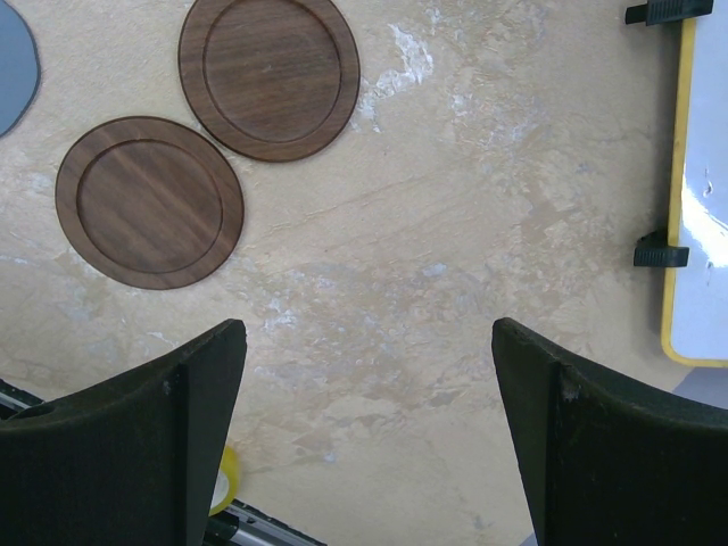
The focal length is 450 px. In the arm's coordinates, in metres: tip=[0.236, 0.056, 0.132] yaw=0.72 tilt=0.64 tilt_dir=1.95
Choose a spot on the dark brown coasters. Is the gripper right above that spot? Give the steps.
Dark brown coasters: at (150, 201)
Where the gripper would land: (318, 247)
Error right in the image ~ -0.088 m
Error up in the image ~ 0.030 m
Image right, in the arm's axes = (cos(yaw), sin(yaw)) = (cos(0.72), sin(0.72)) = (0.752, 0.659)
Image up, in the arm's axes = (-sin(yaw), cos(yaw)) = (-0.659, 0.752)
Move = error right * image right + error up * image up = -0.088 * (0.752, 0.659) + 0.030 * (-0.659, 0.752) = (-0.086, -0.035) m
New position = tip + move = (0.236, 0.056) + (-0.086, -0.035) = (0.150, 0.021) m
Distance to move = sqrt((-0.086)**2 + (-0.035)**2) = 0.093 m
Lined up (within 0.02 m)? 0.093 >= 0.02, so no
